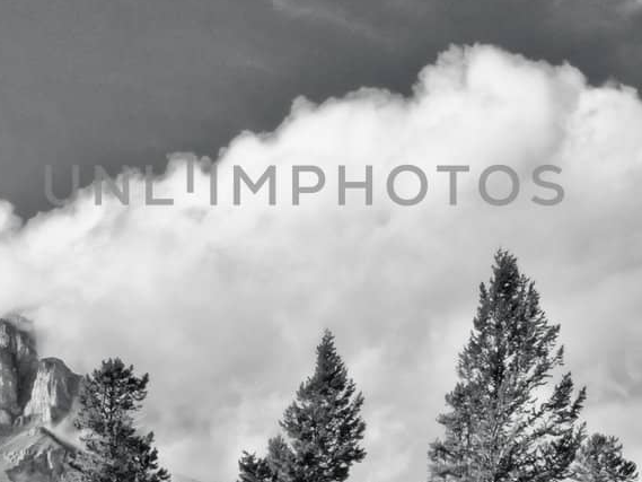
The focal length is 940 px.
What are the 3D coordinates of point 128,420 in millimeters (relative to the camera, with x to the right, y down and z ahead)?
(-8107, 7419, 39621)

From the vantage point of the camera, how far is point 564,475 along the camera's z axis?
106 ft

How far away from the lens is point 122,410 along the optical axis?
1562 inches

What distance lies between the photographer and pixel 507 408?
3330 cm

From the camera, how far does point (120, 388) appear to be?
131ft

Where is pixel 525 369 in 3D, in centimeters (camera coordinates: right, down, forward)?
(716, 447, 3367)

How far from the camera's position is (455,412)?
112ft

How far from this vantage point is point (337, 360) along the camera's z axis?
39564 mm

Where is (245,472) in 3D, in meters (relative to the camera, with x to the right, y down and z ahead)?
(-3.09, 9.23, 38.42)

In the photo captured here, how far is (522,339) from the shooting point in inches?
1334

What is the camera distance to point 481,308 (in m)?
34.6

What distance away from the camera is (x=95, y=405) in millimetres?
39422
